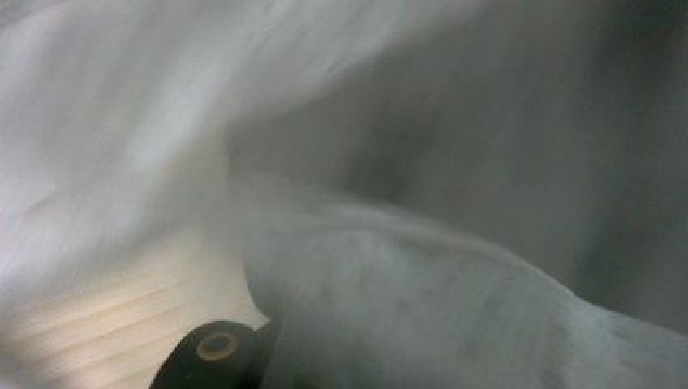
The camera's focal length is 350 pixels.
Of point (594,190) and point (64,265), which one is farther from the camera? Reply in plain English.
Between point (64,265) and point (594,190), the greater distance from the camera belongs to point (594,190).

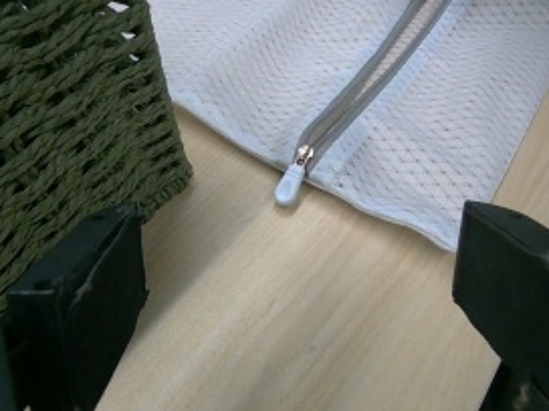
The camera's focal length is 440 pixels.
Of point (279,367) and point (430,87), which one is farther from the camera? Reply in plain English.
Between point (430,87) and point (279,367), the greater distance from the camera belongs to point (430,87).

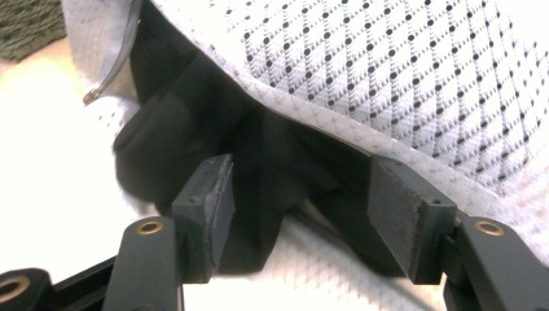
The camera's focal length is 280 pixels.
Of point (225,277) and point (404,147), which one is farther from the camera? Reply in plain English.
Between point (404,147) and point (225,277), the greater distance from the camera belongs to point (225,277).

